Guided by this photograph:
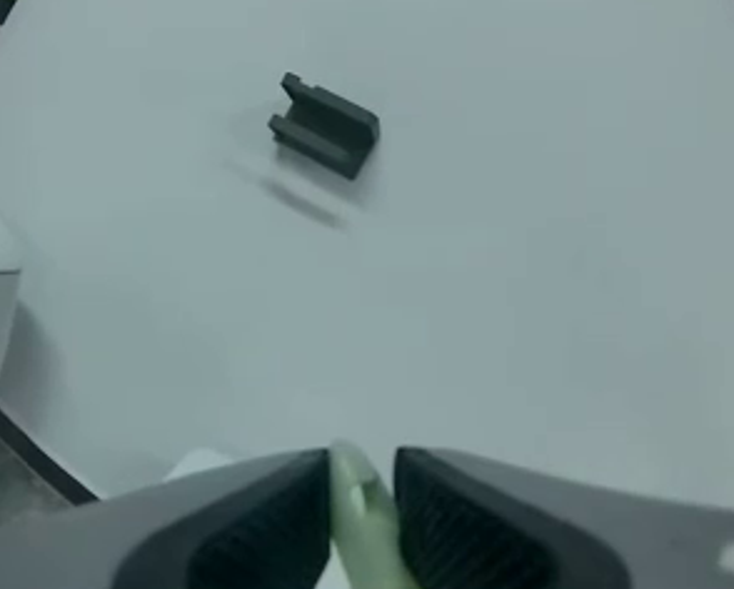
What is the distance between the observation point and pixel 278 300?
67.0 cm

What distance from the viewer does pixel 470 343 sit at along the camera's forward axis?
2.147 feet

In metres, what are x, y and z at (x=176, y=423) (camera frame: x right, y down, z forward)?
(-0.392, 0.271, 0.711)

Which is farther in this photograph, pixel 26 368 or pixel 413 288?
pixel 26 368

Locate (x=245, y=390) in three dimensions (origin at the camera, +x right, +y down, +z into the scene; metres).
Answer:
(-0.230, 0.186, 0.692)

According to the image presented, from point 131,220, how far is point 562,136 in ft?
2.790

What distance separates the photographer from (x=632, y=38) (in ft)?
1.857

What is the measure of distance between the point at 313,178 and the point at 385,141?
5.73 inches

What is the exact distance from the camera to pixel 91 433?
732mm

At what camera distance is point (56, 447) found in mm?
744

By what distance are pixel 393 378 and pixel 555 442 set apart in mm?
341

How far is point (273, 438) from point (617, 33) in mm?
1054

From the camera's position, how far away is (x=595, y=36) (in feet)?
1.880

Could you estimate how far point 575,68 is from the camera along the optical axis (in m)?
0.585

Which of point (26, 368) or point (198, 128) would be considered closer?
point (198, 128)

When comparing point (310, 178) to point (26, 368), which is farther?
point (26, 368)

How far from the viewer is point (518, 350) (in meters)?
0.649

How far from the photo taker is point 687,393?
0.630m

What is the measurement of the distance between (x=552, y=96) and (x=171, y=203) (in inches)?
29.64

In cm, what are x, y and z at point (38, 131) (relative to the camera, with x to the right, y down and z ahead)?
(-78.5, -37.9, 67.0)

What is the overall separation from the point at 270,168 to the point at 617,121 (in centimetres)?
65.9
